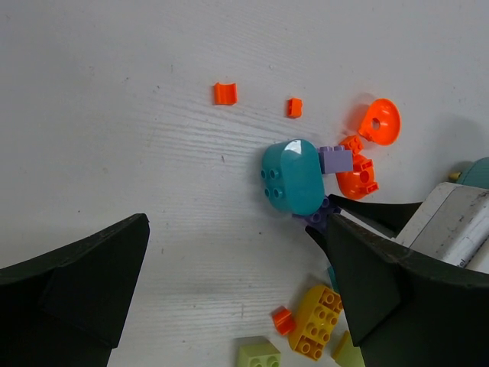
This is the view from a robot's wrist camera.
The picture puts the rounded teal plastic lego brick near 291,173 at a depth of 23.9cm.
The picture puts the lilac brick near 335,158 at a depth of 25.9cm.
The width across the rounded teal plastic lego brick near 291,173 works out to 4.7cm.
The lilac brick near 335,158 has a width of 2.2cm.
